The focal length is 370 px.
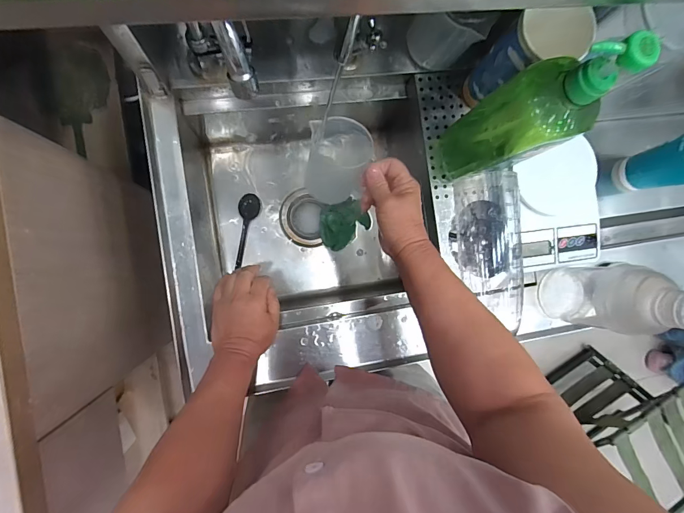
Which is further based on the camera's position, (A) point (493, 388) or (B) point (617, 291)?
(B) point (617, 291)

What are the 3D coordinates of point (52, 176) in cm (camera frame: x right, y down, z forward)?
(-37.9, -10.5, 48.7)

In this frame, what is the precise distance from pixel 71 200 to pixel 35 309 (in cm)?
17.7

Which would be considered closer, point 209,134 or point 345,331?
point 345,331

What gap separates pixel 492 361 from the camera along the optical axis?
34.4 cm

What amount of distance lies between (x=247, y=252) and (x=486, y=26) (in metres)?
0.510

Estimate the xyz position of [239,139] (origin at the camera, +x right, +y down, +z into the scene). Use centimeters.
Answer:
(-19.7, -22.5, 71.6)

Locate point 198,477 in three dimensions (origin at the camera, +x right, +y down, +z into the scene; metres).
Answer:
(-0.125, 0.192, 0.323)

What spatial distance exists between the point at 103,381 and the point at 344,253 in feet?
1.462

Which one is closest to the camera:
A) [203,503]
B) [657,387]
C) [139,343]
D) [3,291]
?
[203,503]

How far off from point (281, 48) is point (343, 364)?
1.533 feet

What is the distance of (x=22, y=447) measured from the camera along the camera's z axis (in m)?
0.369

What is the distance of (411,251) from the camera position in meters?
0.413

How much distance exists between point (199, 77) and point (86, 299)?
347 mm

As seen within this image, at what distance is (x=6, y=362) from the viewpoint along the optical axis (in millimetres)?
365

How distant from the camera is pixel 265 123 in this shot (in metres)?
0.711

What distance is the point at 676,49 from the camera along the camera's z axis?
376 mm

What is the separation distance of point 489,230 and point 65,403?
1.986 ft

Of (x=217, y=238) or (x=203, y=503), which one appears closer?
(x=203, y=503)

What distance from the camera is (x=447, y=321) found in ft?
1.241

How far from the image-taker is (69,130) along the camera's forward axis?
779 mm

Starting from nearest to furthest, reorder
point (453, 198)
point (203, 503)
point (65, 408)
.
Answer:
point (203, 503), point (65, 408), point (453, 198)

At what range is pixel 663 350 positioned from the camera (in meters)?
1.436
